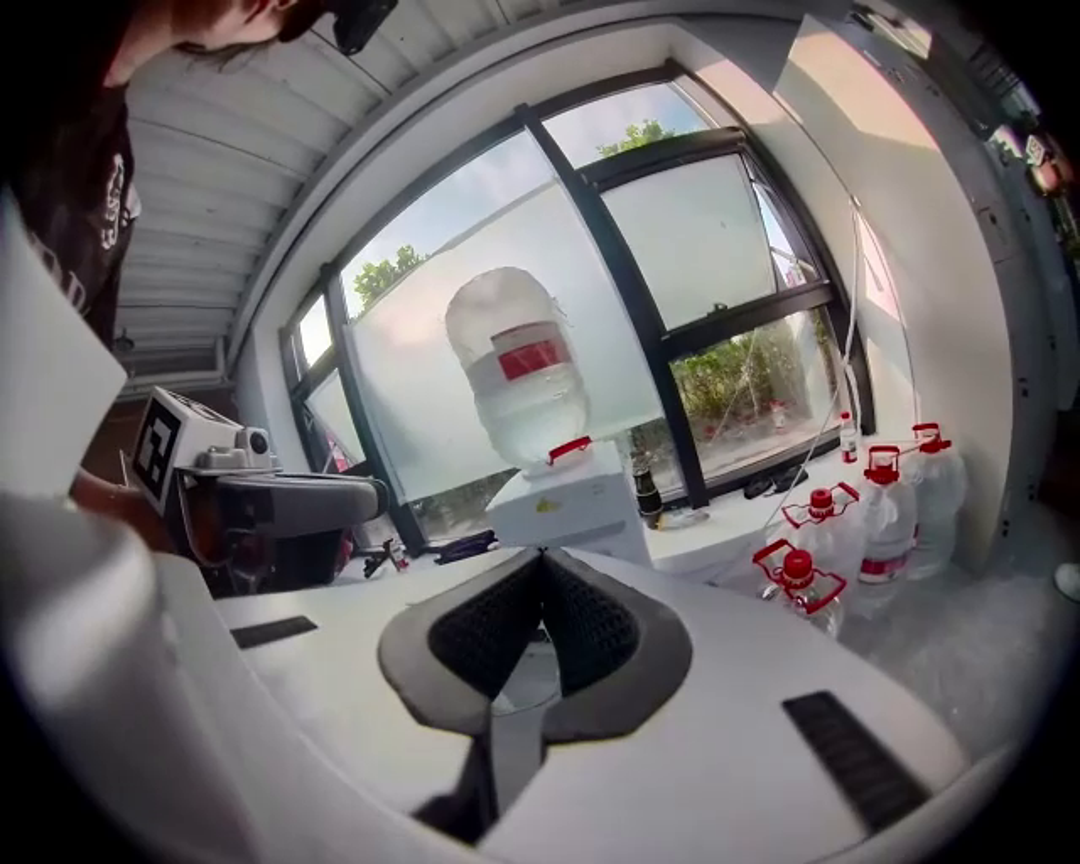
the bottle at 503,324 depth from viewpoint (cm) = 50.3
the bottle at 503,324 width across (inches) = 8.9
